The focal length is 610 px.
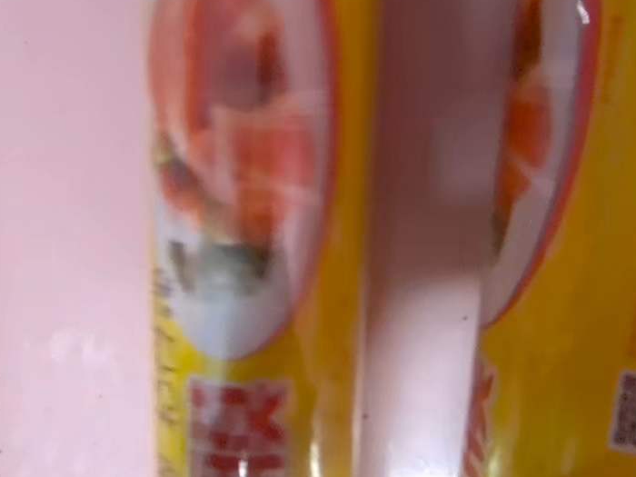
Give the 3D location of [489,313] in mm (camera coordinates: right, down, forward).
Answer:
(25, 10, 90)

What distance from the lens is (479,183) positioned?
0.12m

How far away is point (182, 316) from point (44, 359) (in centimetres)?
10.5

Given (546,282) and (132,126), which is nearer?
(546,282)

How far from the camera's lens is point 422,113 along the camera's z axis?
121 mm

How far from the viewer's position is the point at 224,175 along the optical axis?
3.16 inches

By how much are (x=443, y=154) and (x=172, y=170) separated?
59 millimetres

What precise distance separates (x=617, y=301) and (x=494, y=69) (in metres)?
0.05

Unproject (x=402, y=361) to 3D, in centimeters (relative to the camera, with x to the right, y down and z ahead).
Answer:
(1.9, 2.5, 13.3)

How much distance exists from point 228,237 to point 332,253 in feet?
0.05

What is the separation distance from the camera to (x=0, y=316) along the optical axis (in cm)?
17.1

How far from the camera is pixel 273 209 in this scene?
0.268ft

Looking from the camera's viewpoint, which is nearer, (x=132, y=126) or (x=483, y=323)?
(x=483, y=323)

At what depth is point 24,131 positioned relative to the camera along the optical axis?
0.511 feet

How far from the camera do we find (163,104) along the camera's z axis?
8.4 cm

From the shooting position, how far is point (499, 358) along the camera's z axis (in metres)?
0.09

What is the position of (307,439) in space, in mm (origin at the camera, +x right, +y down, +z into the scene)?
(-1, 26, 85)

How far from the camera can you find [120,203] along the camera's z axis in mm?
150

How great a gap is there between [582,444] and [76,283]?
0.13m

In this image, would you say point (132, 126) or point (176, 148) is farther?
point (132, 126)
